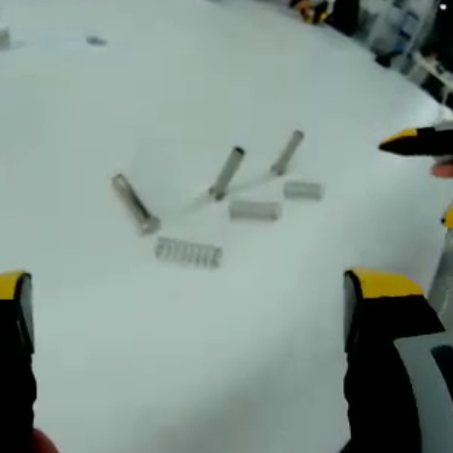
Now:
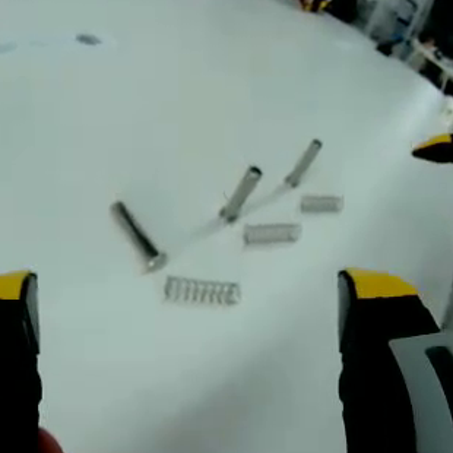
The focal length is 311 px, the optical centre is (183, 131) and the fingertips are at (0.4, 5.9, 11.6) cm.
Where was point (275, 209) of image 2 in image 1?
[260, 191]
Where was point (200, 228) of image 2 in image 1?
[192, 203]
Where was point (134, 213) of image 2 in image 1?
[133, 184]
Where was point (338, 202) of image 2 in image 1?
[319, 189]
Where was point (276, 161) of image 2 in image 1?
[263, 150]
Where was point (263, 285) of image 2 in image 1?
[246, 254]
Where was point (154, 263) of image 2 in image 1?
[148, 226]
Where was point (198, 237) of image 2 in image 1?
[189, 211]
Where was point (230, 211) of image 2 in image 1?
[218, 189]
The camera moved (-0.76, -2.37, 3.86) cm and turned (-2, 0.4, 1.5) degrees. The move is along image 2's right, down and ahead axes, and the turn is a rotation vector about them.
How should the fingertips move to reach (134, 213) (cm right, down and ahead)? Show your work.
Same point in image 1: (133, 184)
Lens distortion: small
Without the rotation = (133, 184) rotated by (2, -0.4, -1.5) degrees = (132, 174)
Disparity in y = 174 - 213 = -39 px
Pixels from centre = 174 - 131 = 43 px
Depth = (focal length × move down - pixels from centre × move ahead) / disparity = (311 × (-2.37) - 43 × 3.86) / (-39) = (-737.07 - 165.98) / (-39) = -903.05 / (-39) = 23.2 cm
Right of the camera ≈ -3.8 cm
Down from the camera ≈ 6.4 cm
From the fingertips = (right, down, depth) - fingertips = (-3.8, 6.4, 23.2) - (0.4, 5.9, 11.6) = (-4.2, 0.5, 11.6) cm
Is that point where the fingertips would close? no
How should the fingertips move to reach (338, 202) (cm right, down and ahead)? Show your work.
Same point in image 1: (319, 189)
Lens distortion: too large to triangulate
Depth by eye ≈ 29.5 cm
Right of the camera ≈ 16.4 cm
Down from the camera ≈ 7.6 cm
From the fingertips = (right, down, depth) - fingertips = (16.4, 7.6, 29.5) - (0.4, 5.9, 11.6) = (16.0, 1.7, 17.9) cm
Is that point where the fingertips would close? no
